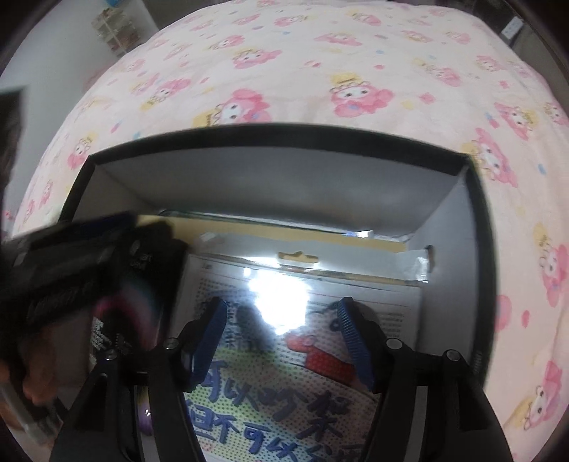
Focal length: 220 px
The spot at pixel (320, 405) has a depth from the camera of 10.9 cm.
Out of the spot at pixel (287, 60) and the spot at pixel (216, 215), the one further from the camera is the spot at pixel (287, 60).
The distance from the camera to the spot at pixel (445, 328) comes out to 9.1 cm.
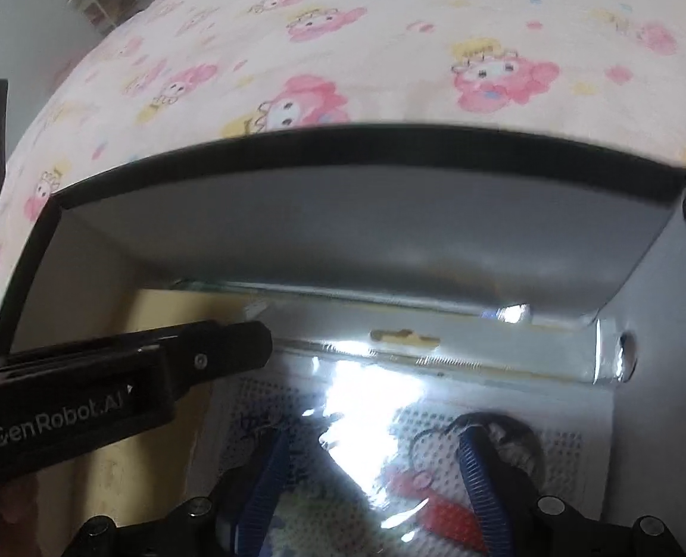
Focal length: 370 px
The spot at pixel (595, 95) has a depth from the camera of 19.1 cm.
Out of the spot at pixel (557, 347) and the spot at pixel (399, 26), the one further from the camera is the spot at pixel (399, 26).
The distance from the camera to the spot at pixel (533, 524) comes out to 6.1 cm.
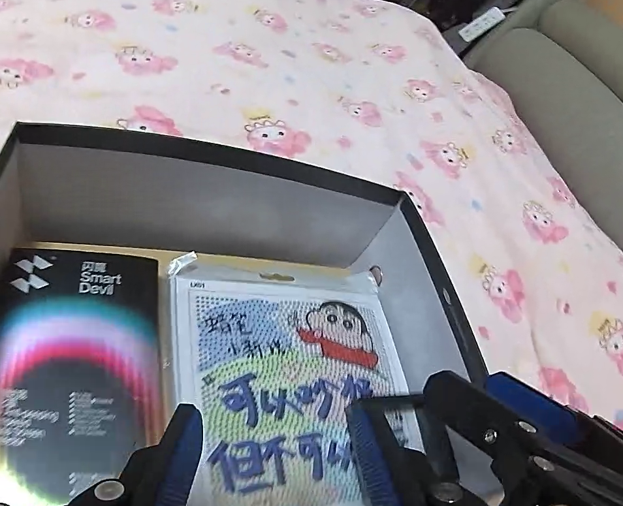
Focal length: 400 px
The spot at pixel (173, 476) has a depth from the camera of 8.0 cm.
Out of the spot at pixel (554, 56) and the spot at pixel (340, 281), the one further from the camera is the spot at pixel (554, 56).
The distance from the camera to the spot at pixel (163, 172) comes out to 25.8 cm.
